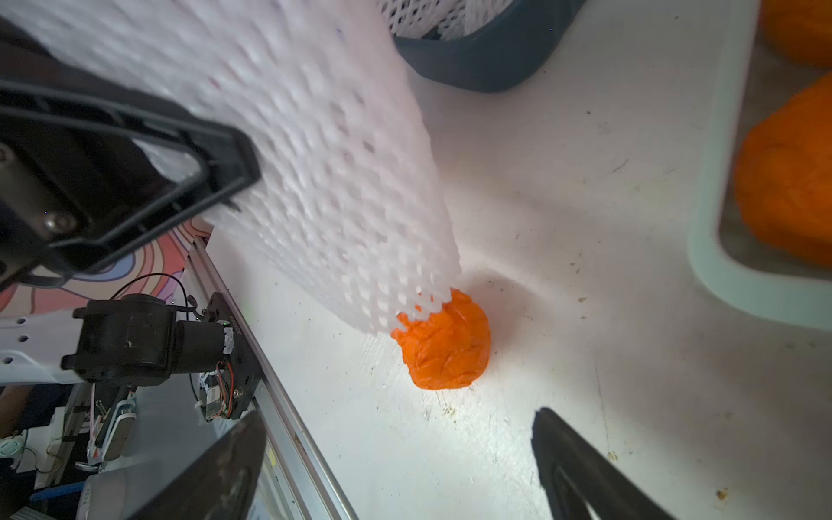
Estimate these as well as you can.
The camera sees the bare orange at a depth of 15.5 cm.
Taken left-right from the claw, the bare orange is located 2.1 cm right.
